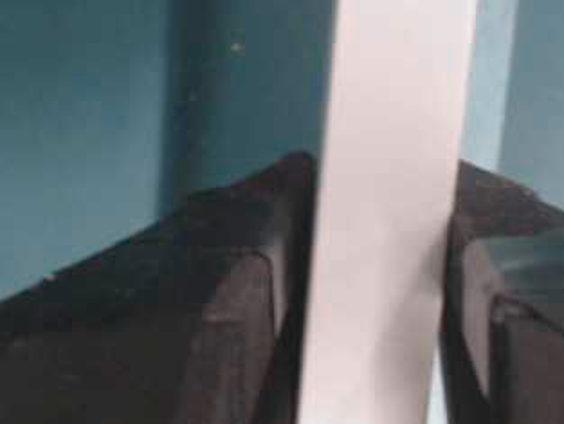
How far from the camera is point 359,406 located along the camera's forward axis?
0.408 ft

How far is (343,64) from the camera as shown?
11.4 cm

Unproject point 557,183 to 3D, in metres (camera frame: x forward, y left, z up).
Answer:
(0.192, -0.047, 0.005)

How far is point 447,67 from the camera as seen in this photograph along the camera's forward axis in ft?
0.37

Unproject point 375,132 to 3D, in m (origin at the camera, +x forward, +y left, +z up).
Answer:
(0.116, -0.009, 0.008)

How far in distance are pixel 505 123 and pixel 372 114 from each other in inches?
3.13

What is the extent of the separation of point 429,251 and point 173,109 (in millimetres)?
83

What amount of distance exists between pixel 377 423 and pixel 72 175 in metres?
0.09

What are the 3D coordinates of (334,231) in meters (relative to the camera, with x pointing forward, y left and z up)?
(0.119, -0.005, -0.002)

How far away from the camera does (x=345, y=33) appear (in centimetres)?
11.3

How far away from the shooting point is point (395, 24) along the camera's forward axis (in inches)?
4.43

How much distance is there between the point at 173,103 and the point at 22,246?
0.03m

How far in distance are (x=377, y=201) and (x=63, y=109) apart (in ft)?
0.29

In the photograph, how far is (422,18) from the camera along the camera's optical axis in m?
0.11

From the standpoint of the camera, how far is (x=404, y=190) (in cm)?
11.8

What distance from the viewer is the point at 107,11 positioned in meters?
0.19

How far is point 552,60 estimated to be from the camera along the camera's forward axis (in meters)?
0.18
